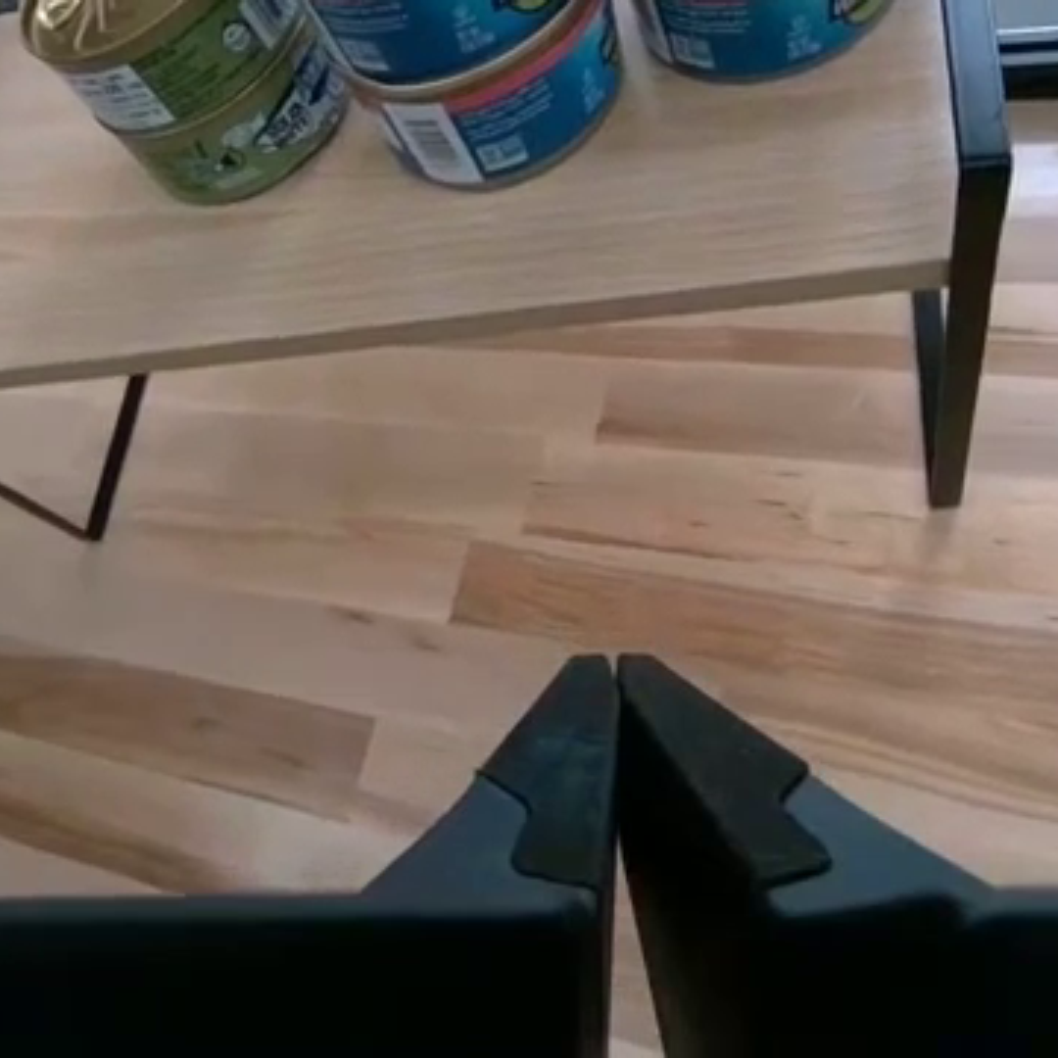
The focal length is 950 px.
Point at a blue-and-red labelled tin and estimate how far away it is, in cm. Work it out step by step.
Position in the image: (486, 127)
Edges: (391, 145), (621, 65)
Span in the image = sqrt((621 - 391)^2 + (145 - 65)^2) = 244 px
True span: about 7.0 cm
Distance = focal length * true span / span in the image = 950 * 7.0 / 244 = 27.3 cm
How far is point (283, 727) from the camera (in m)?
0.41
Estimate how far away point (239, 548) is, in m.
0.46
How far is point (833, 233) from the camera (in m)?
0.24
